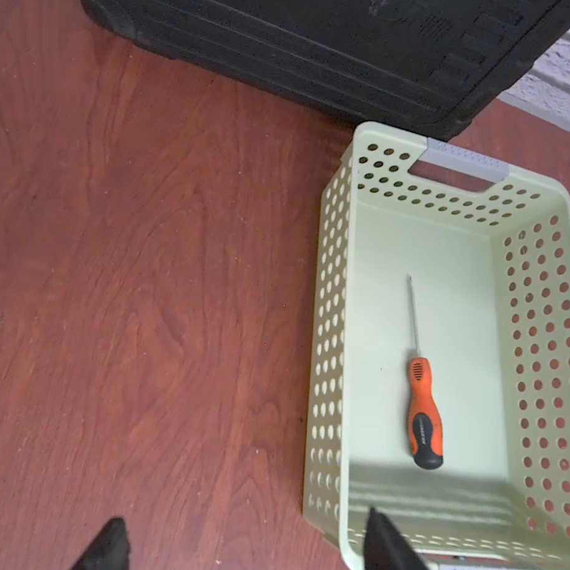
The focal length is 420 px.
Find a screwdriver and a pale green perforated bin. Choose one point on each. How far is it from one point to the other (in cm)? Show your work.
Screwdriver: at (423, 409), depth ≈ 34.2 cm
Pale green perforated bin: at (505, 518), depth ≈ 35.4 cm
Offset across the image ≈ 11.7 cm
Depth offset = 35.4 − 34.2 = 1.2 cm
Straight-line distance = √(offset across the image² + depth offset²) = √(11.7² + 1.2²) = 11.8 cm
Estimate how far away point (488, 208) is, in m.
0.399
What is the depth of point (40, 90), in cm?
35.5
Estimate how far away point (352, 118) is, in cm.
41.0
